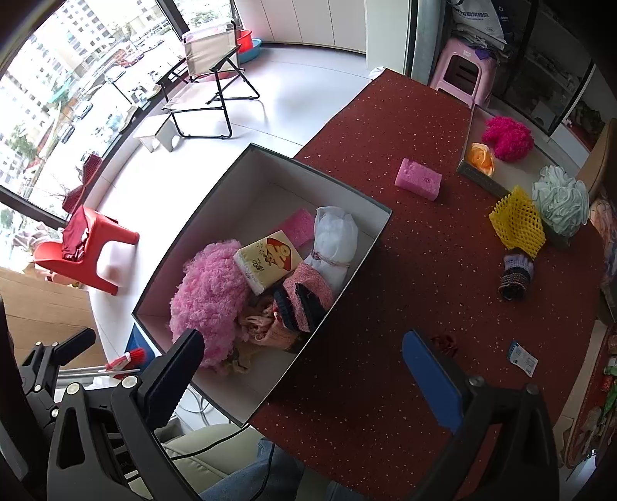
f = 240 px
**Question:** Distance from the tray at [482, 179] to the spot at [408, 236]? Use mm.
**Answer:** 181

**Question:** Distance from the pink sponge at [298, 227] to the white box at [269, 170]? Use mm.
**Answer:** 98

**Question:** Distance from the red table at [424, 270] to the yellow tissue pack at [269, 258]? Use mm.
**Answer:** 211

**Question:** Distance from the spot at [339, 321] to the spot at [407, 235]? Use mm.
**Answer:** 155

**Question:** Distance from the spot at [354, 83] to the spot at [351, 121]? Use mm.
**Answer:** 1130

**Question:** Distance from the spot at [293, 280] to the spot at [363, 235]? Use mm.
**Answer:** 131

